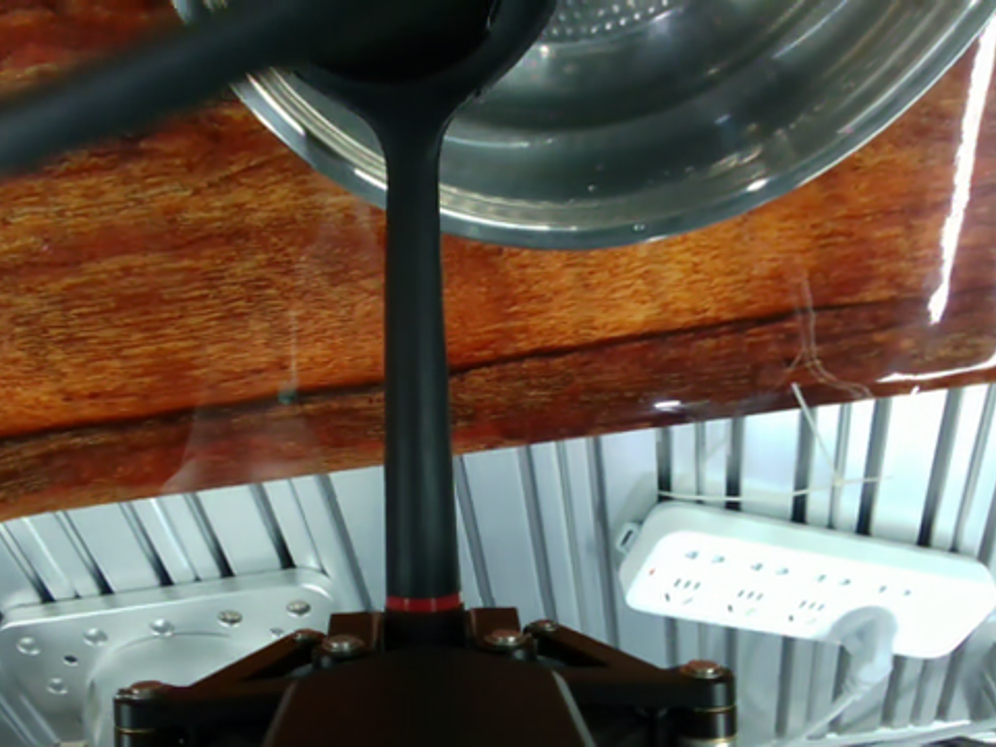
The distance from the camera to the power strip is 0.589 metres.
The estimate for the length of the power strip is 0.244 metres.
